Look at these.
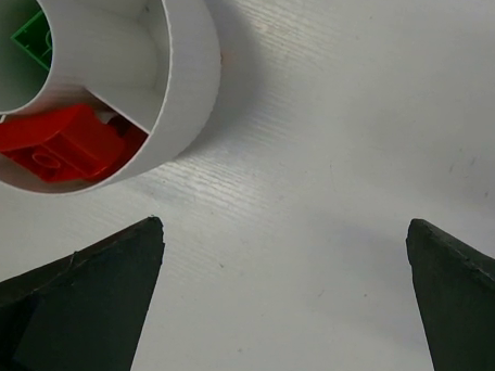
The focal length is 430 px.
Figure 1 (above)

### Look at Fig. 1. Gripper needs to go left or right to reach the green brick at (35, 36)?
left

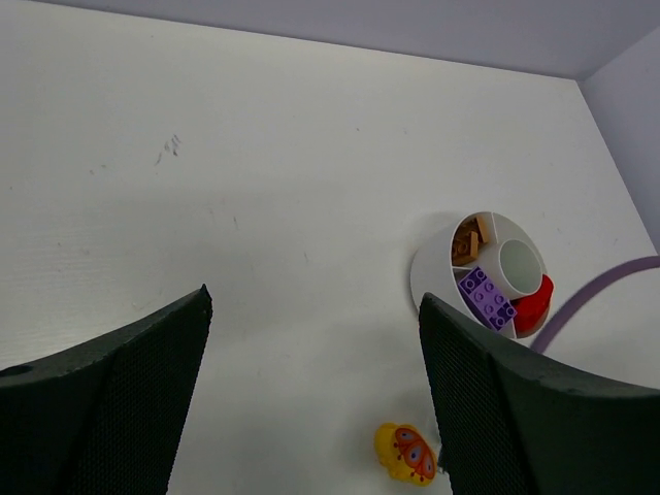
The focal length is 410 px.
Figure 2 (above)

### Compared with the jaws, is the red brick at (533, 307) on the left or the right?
right

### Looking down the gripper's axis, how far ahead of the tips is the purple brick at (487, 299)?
0.141 m

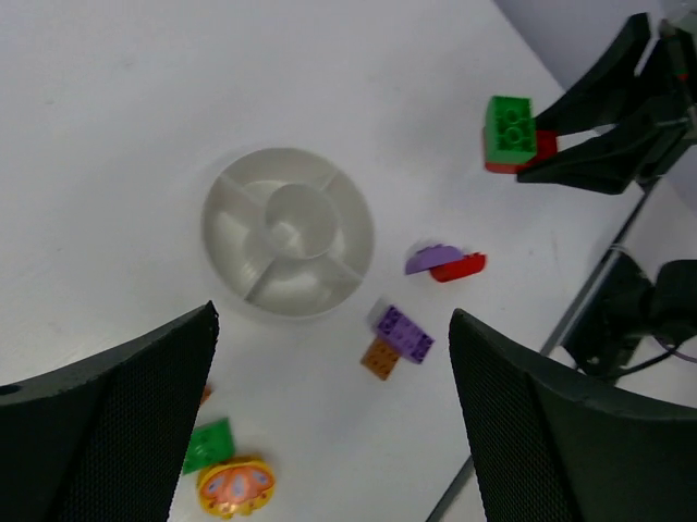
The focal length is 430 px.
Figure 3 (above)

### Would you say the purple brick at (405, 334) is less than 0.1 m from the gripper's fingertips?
no

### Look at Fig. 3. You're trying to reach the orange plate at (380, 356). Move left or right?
right

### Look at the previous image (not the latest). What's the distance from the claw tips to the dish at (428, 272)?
0.325 m

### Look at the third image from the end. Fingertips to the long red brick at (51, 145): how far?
0.121 m

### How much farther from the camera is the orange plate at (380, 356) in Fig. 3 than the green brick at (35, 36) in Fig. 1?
0.228 m

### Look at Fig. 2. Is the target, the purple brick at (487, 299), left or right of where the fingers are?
right

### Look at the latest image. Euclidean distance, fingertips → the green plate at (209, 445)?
0.277 m

